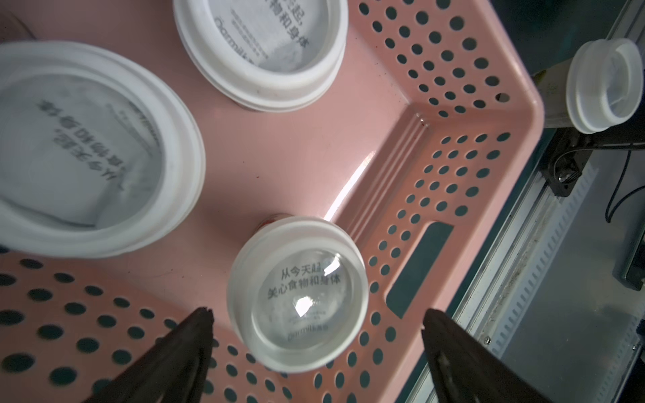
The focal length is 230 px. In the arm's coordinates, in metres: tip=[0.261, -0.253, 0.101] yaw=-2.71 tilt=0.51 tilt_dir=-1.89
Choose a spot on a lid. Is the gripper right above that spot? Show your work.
Lid: pixel (296, 296)
Spot straight below the gripper: (306, 300)
Error right in the image ≈ -0.006 m
Error up in the image ≈ 0.004 m
Image right, in the arm's axes = (cos(yaw), sin(yaw)) = (cos(-2.71), sin(-2.71)) = (-0.908, -0.418)
Image up, in the arm's axes = (-sin(yaw), cos(yaw)) = (0.418, -0.908)
Move = error right × image right + error up × image up = -0.006 × (-0.908, -0.418) + 0.004 × (0.418, -0.908) = (0.007, -0.001) m
Target = tip + move = (0.261, -0.253) + (0.007, -0.001) = (0.268, -0.254) m
Distance to move = √(0.007² + (-0.001)²) = 0.007 m
Lined up (within 0.02 m)? 0.007 < 0.02, so yes
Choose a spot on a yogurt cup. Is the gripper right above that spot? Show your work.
Yogurt cup: pixel (104, 158)
Spot straight below the gripper: (306, 300)
Error right in the image ≈ -0.076 m
Error up in the image ≈ 0.065 m
Image right, in the arm's axes = (cos(yaw), sin(yaw)) = (cos(-2.71), sin(-2.71)) = (-0.908, -0.418)
Image up, in the arm's axes = (-sin(yaw), cos(yaw)) = (0.418, -0.908)
Move = error right × image right + error up × image up = -0.076 × (-0.908, -0.418) + 0.065 × (0.418, -0.908) = (0.096, -0.027) m
Target = tip + move = (0.261, -0.253) + (0.096, -0.027) = (0.357, -0.280) m
Distance to move = √(0.096² + (-0.027)²) = 0.100 m
Lined up (within 0.02 m)? 0.100 ≥ 0.02, so no
